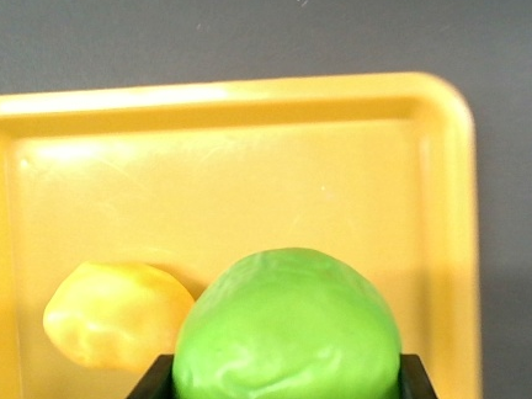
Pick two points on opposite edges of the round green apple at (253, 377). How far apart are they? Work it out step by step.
Physical size ≈ 6.3 cm
Opposite edges: (174, 377), (397, 377)
Apparent size = 397 - 174 = 223 px
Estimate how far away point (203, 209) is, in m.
0.317
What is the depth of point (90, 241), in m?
0.320
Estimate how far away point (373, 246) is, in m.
0.316
